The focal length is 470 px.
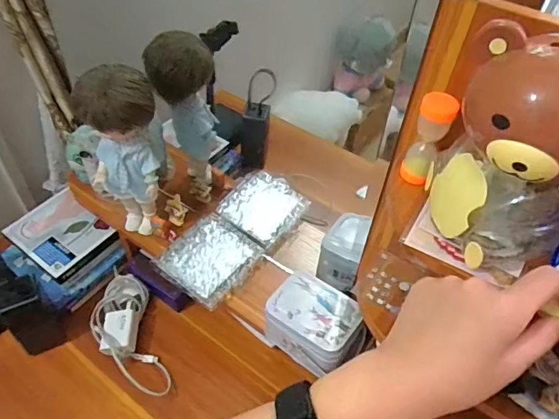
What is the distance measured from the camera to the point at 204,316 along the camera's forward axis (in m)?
0.75

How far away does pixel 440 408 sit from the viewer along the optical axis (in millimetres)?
278

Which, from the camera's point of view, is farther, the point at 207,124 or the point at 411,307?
the point at 207,124

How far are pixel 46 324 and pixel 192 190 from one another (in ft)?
0.95

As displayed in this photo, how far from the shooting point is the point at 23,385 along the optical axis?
2.179 feet

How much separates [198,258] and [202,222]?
0.06m

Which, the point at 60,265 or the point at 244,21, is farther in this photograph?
the point at 244,21

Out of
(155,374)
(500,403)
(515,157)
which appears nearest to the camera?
(515,157)

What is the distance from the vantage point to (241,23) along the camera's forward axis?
3.334ft

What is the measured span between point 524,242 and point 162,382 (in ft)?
1.71

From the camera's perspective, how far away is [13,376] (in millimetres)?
666

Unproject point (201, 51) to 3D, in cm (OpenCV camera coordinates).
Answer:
(-10.1, -20.3, 59.6)

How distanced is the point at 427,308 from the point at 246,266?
1.242 feet

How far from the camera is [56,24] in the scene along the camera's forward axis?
65.6 cm

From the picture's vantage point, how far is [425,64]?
0.36 metres

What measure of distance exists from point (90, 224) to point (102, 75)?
311 mm

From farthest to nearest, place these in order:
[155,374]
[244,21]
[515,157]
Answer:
[244,21] → [155,374] → [515,157]

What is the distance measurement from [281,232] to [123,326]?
269 mm

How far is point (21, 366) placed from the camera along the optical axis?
0.68 metres

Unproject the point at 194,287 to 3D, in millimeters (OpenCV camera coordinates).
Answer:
(-113, 103, 619)

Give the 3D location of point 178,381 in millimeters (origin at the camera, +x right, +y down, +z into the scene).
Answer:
(-145, 246, 671)

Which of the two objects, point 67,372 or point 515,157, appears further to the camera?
point 67,372

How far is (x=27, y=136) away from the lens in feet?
2.95
